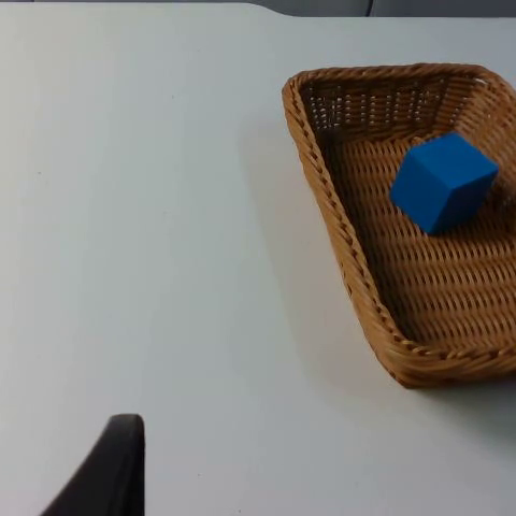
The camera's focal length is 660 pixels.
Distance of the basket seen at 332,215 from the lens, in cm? about 46.5 cm
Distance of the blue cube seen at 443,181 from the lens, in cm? about 48.8 cm
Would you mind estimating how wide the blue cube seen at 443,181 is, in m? about 0.076 m
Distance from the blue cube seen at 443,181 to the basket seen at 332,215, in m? about 0.093 m
